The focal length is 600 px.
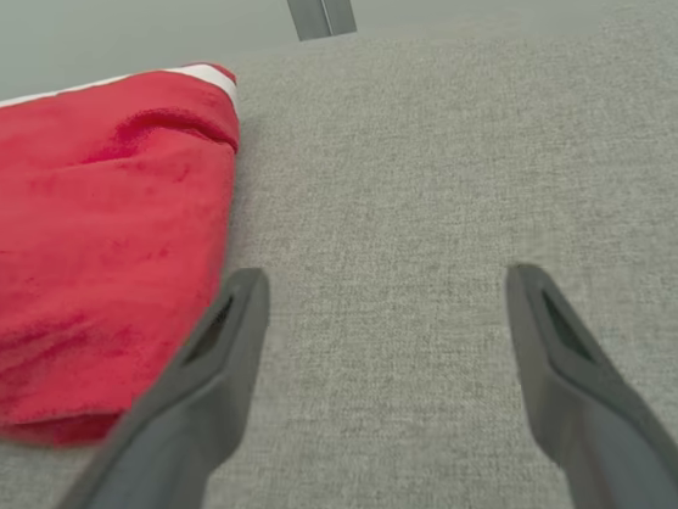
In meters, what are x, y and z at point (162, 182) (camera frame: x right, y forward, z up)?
(-0.062, 0.213, 0.026)

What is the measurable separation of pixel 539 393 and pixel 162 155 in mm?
175

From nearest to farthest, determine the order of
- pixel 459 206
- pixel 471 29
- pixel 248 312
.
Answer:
pixel 248 312, pixel 459 206, pixel 471 29

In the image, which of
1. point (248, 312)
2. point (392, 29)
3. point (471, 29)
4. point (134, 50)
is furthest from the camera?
point (134, 50)

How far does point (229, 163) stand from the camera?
9.56 inches

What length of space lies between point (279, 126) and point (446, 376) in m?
0.167

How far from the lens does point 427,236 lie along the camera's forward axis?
0.208 meters

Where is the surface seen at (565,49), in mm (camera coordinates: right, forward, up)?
(111, 285, 100)

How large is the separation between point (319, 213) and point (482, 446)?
0.366 ft

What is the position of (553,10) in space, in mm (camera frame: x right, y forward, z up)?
(121, 327, 137)

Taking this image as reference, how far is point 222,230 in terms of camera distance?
214mm

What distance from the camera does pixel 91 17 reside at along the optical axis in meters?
0.735

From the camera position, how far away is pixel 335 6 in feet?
2.208

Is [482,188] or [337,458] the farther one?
[482,188]

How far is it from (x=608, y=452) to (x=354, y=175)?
0.183 metres

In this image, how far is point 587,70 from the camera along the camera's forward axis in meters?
0.264

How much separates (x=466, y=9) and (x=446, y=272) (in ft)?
1.764

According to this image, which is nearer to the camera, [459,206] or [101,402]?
[101,402]

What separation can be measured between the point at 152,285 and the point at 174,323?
0.54 inches

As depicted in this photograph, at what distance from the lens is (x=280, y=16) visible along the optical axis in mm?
691

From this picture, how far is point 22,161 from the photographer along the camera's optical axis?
0.728 ft

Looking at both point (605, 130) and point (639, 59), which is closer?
point (605, 130)

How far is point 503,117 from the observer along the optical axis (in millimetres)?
250
